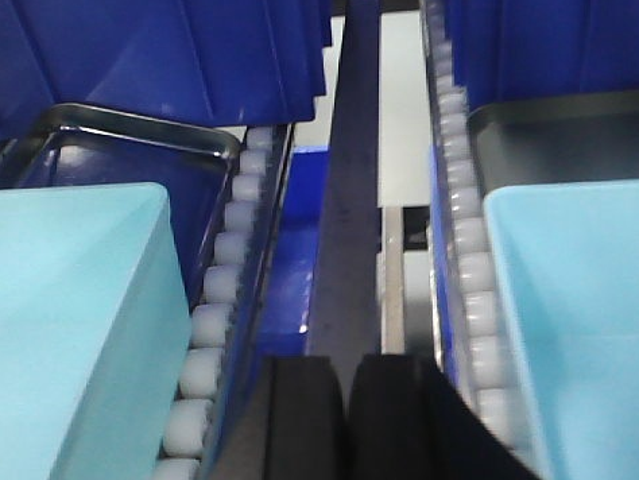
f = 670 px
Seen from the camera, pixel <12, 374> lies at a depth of 39.3 centimetres.
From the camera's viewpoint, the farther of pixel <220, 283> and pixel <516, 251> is pixel <220, 283>.
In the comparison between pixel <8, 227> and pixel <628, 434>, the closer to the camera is pixel <628, 434>.
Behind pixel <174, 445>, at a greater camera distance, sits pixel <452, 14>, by 18.9 centimetres.
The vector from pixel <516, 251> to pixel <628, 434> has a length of 10.2 centimetres.
